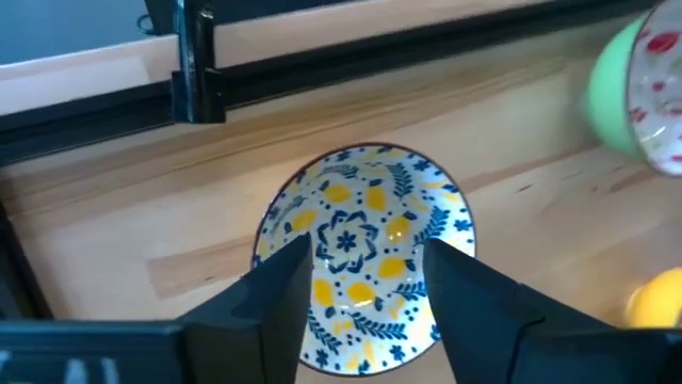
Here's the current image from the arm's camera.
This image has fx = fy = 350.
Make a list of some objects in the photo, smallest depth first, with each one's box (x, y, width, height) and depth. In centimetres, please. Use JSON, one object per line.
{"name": "yellow object", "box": [292, 209, 24, 22], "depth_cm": 20.1}
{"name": "yellow object", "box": [325, 185, 26, 18], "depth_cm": 20.6}
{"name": "yellow object", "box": [312, 278, 22, 29], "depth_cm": 21.0}
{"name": "yellow object", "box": [367, 187, 20, 24], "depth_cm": 21.4}
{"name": "yellow object", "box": [347, 283, 28, 21], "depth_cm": 21.6}
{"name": "blue and yellow patterned bowl", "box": [251, 143, 224, 232], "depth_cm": 21.7}
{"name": "yellow object", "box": [387, 215, 23, 29], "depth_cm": 21.9}
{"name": "yellow object", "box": [377, 257, 28, 21], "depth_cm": 22.1}
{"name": "green bowl", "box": [586, 14, 62, 146], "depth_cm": 22.7}
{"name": "yellow object", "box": [626, 268, 56, 59], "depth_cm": 26.4}

